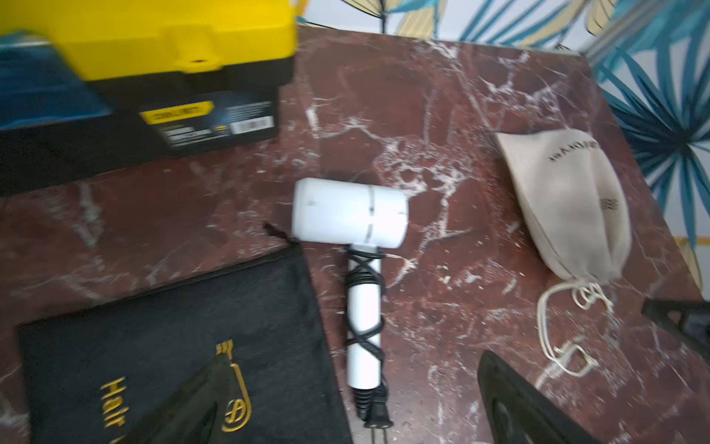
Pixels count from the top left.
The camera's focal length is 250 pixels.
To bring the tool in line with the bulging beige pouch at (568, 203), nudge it right.
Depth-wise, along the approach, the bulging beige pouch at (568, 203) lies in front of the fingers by 24 centimeters.
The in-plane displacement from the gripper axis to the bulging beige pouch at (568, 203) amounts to 29 centimeters right and 4 centimeters down.
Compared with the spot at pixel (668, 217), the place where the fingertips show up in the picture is lower.
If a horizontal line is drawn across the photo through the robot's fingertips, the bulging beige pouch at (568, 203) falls above it.
